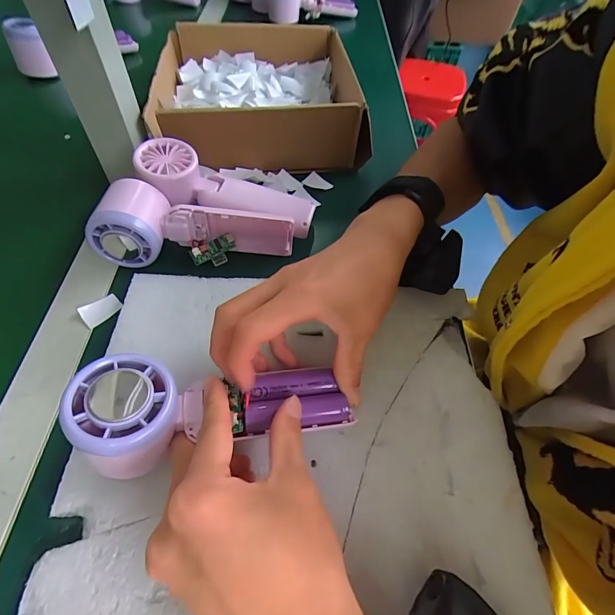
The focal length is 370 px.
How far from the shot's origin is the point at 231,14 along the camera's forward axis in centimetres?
71.3

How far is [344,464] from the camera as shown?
0.235 meters

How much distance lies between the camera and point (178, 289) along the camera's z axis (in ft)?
0.993

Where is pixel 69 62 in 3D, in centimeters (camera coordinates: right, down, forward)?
(-18.2, -18.8, 28.0)

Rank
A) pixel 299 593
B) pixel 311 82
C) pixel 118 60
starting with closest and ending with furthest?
1. pixel 299 593
2. pixel 118 60
3. pixel 311 82

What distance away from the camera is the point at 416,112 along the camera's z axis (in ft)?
4.094

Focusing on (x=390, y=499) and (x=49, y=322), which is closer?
(x=390, y=499)

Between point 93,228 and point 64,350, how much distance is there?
9.6 cm

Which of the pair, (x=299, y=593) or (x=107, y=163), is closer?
(x=299, y=593)

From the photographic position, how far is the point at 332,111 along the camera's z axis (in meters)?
0.359

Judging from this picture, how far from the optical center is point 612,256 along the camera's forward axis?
0.155 m

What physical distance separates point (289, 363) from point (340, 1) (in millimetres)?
729

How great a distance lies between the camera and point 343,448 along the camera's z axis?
0.240 metres

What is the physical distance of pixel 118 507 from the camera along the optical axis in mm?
211

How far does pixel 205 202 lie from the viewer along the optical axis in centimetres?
33.4

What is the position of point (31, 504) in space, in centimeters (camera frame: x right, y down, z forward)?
(-16.6, 11.9, 22.0)

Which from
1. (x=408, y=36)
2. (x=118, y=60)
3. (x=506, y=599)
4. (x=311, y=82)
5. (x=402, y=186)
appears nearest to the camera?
(x=506, y=599)

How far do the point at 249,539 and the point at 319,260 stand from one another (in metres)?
0.153

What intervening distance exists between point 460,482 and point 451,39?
6.011 ft

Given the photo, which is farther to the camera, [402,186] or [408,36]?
[408,36]

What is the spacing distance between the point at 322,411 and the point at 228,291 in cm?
12.8

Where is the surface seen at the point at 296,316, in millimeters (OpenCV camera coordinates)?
(-6, 5, 211)

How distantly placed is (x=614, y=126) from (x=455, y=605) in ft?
0.895
